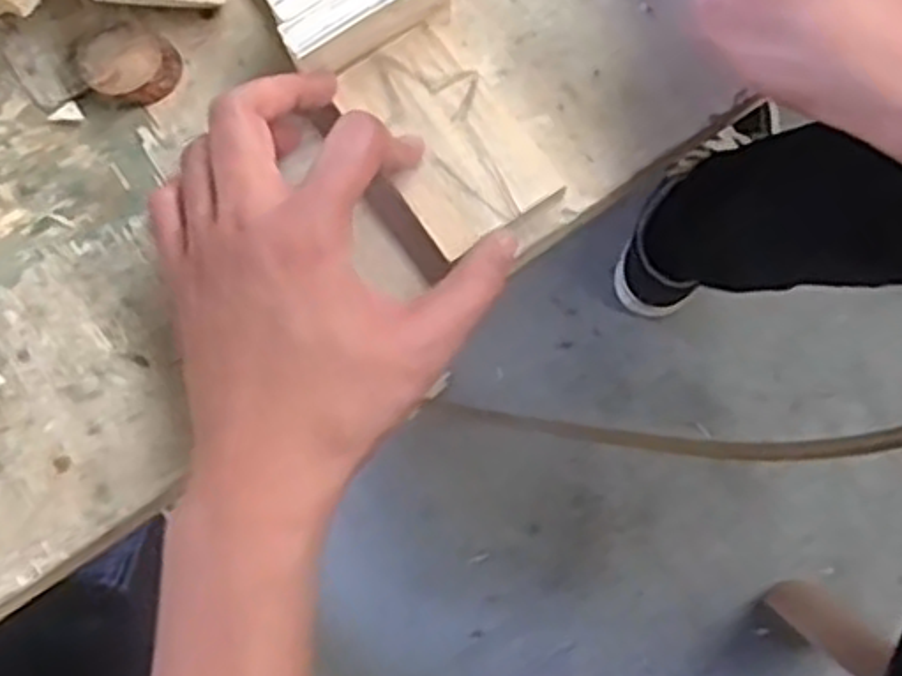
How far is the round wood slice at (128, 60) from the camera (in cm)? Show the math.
Endpoints: (74, 63), (182, 63)
Actual size ≈ 4.8 cm
Apparent size = 182 - 74 = 108 px
Focal length ≈ 1040 px
Depth = focal length * actual size / apparent size = 1040 * 4.8 / 108 = 46.2 cm
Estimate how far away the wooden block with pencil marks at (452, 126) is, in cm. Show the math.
Endpoints: (399, 35), (532, 242)
Actual size ≈ 10.4 cm
Apparent size = sqrt((532 - 399)^2 + (242 - 35)^2) = 246 px
Depth = focal length * actual size / apparent size = 1040 * 10.4 / 246 = 44.0 cm
